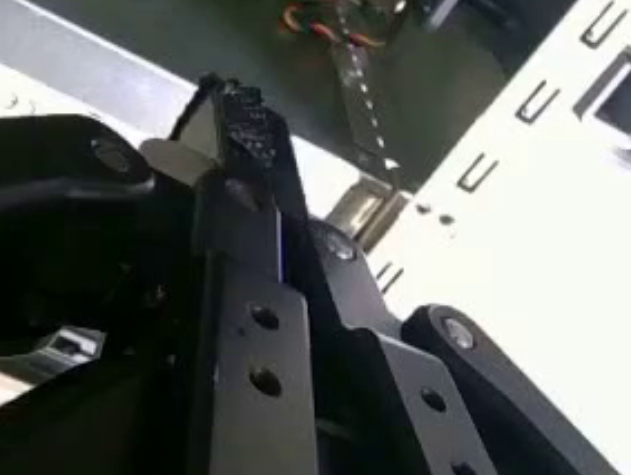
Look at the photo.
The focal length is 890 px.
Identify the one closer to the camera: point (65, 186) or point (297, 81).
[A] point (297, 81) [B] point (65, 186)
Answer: [B]
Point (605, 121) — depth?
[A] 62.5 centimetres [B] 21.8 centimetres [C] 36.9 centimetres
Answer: [C]
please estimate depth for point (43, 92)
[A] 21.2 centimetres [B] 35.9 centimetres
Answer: [A]
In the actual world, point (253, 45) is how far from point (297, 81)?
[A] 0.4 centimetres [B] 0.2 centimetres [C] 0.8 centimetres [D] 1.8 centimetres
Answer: [D]
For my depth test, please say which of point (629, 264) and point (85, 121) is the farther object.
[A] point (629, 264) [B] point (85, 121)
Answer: [A]
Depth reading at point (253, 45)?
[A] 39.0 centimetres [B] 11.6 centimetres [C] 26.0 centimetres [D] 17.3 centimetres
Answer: [C]
